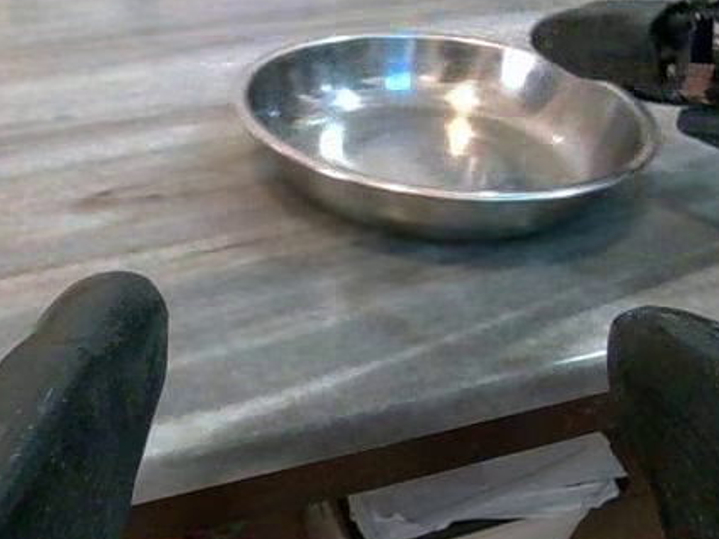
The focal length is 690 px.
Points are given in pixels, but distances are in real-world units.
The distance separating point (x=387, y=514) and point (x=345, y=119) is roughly 49.5 cm.
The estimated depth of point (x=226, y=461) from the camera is 16.2 cm.
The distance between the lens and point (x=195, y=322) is 19.0 cm.
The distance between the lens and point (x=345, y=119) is 29.3 cm.
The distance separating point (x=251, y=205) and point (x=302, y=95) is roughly 7.1 cm.
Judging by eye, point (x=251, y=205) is 24.2 cm from the camera.
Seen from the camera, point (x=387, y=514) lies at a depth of 68.1 cm.
